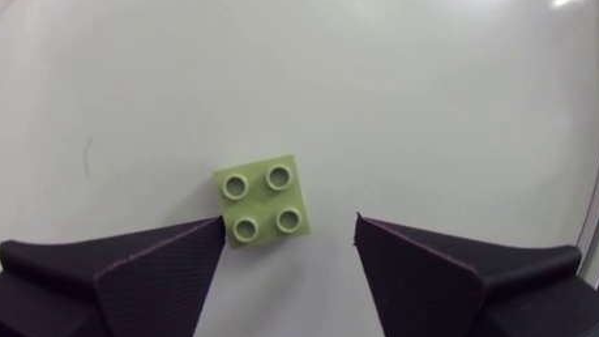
Please estimate how far point (97,214) lies from the green brick @ (262,200). Answer in inches. Round it.
My estimate is 3 inches.

What's the straight distance from point (205,62) over to point (290,315) in inches? Round it.
~5 inches

Tell me how far into the scene the green brick @ (262,200) sits, measured from the camera. Answer in inches. Round it.
It's 4 inches away.

is the camera less than 8 inches away from point (97,214)
Yep

